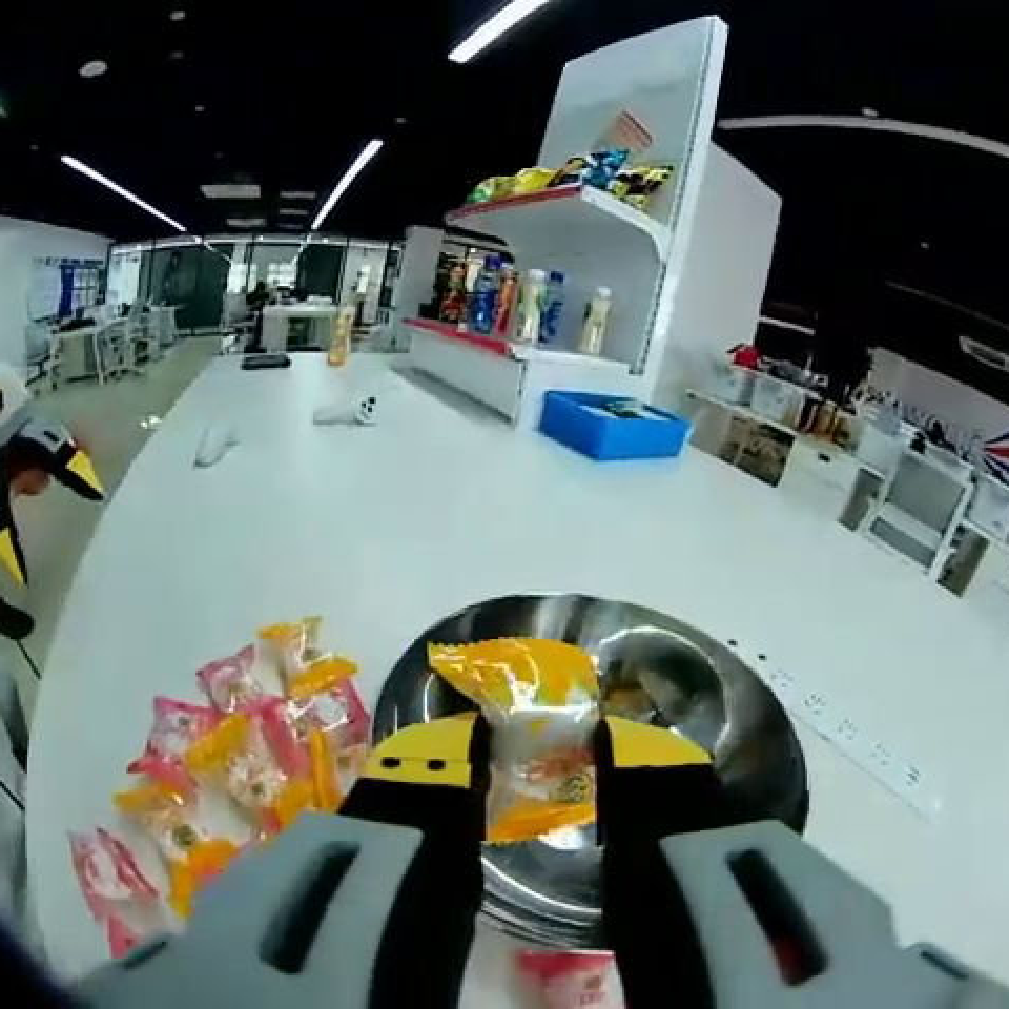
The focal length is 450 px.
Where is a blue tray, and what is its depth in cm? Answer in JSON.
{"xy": [604, 436], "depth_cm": 79.7}
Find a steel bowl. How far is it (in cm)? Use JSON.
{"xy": [665, 673], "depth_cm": 22.7}
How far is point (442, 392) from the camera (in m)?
1.117
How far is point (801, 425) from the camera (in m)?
2.161
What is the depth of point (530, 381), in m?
0.876
